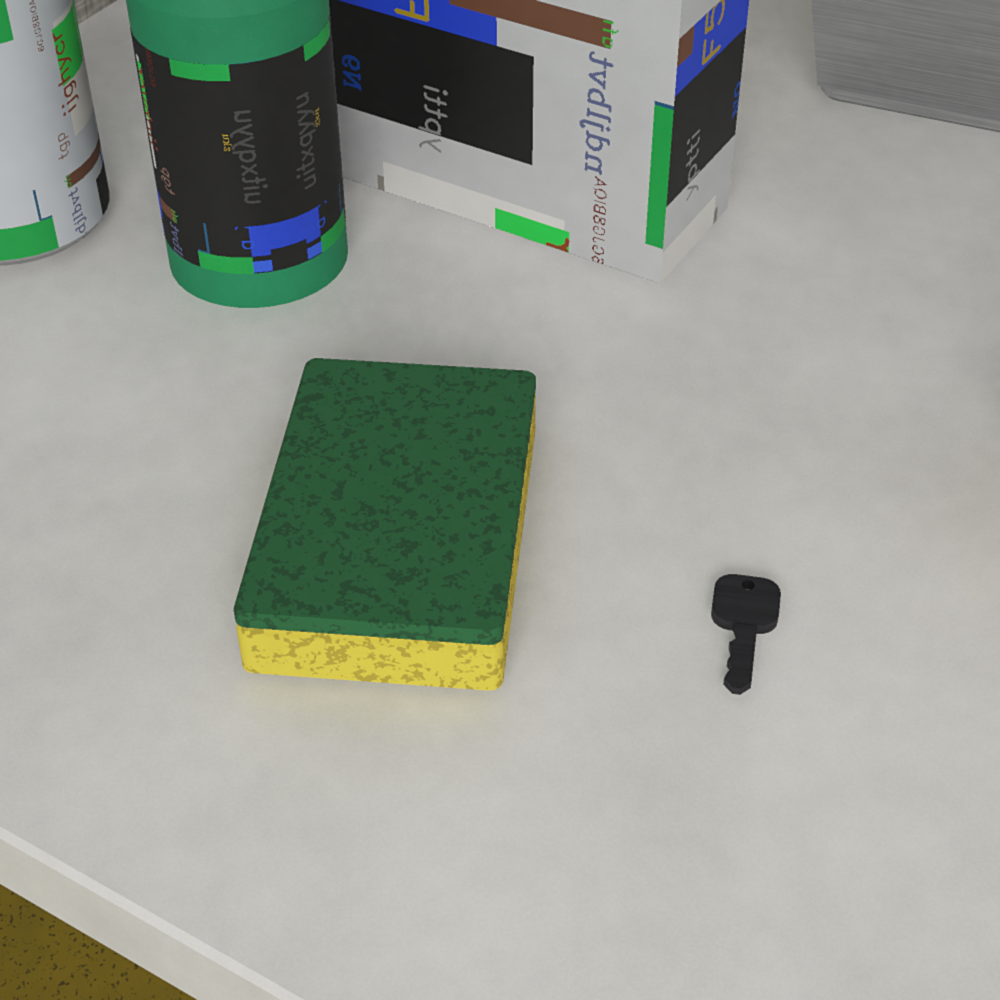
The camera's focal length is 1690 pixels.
In camera coordinates, the key has a depth of 489 mm.
Side to side, the width of the sponge at (x=392, y=526) is about 76 mm.
Measured point to point, the key at (x=744, y=621) and the sponge at (x=392, y=526) are 106 mm apart.
